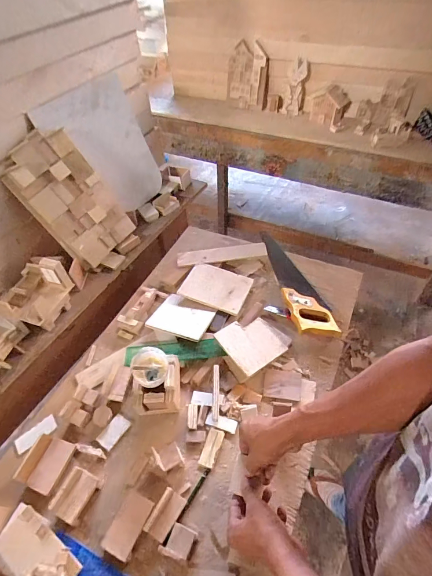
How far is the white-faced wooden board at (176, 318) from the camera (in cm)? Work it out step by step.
Edges: (156, 308), (206, 331)
Physical size ≈ 12.9 cm
Size in pixels = √((206 - 156)² + (331 - 308)²) = 55 px
Focal length ≈ 330 px
Depth = focal length × physical size / size in pixels = 330 × 12.9 / 55 = 77.4 cm
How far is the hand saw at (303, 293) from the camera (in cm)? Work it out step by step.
Edges: (262, 233), (339, 334)
Physical size ≈ 32.3 cm
Size in pixels = √((339 - 262)² + (334 - 233)²) = 127 px
Depth = focal length × physical size / size in pixels = 330 × 32.3 / 127 = 83.9 cm
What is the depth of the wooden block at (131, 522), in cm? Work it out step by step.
Edges: (144, 496), (111, 556)
Physical size ≈ 10.7 cm
Size in pixels = √((144 - 111)² + (556 - 496)²) = 68 px
Depth = focal length × physical size / size in pixels = 330 × 10.7 / 68 = 51.9 cm
